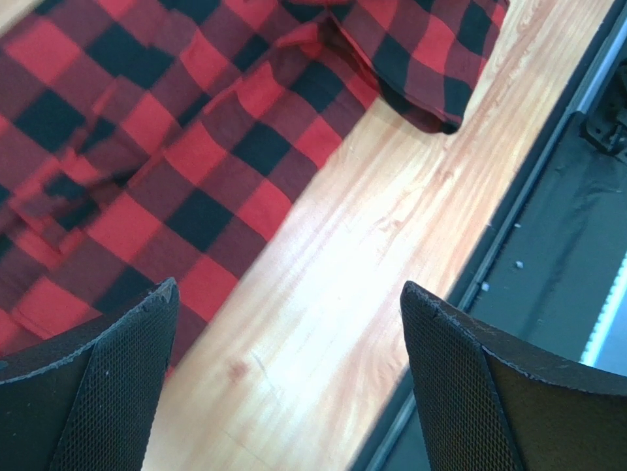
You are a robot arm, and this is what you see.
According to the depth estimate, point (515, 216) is 421 millimeters from the camera.
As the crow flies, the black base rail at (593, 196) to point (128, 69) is 461 millimeters.
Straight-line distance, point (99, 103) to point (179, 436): 262 millimeters.
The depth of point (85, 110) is 323 millimeters.
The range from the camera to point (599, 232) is 439 millimeters.
